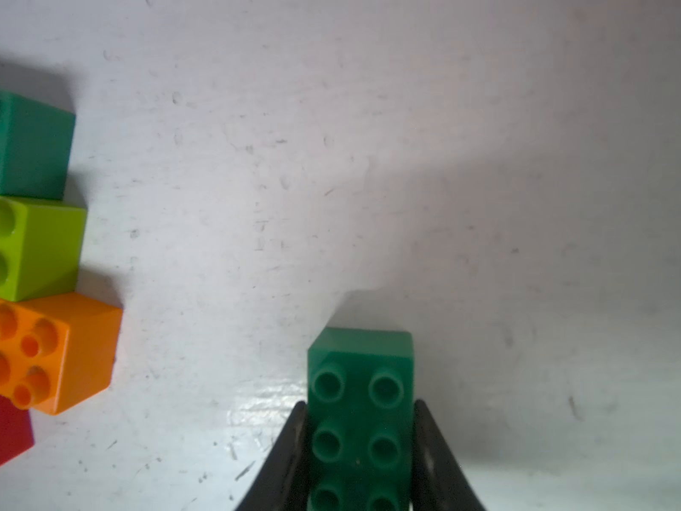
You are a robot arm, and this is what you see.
Is the point at [402, 343] out past 5.5 cm from the camera? Answer: yes
Is it the point at [560, 337] or the point at [143, 118] that's closer to the camera? Reply in plain English. Answer: Checking the point at [560, 337] against the point at [143, 118], the one with less depth is the point at [560, 337].
I need to know which is nearer the camera, the point at [45, 27] or the point at [659, 486]. Reply in plain English. Answer: Of the point at [45, 27] and the point at [659, 486], the lower depth value goes to the point at [659, 486].
What is the direct line distance between the point at [560, 337] and the point at [376, 162]? Reply in plain English. Answer: Measured in 3D, the distance from the point at [560, 337] to the point at [376, 162] is 8.2 cm.
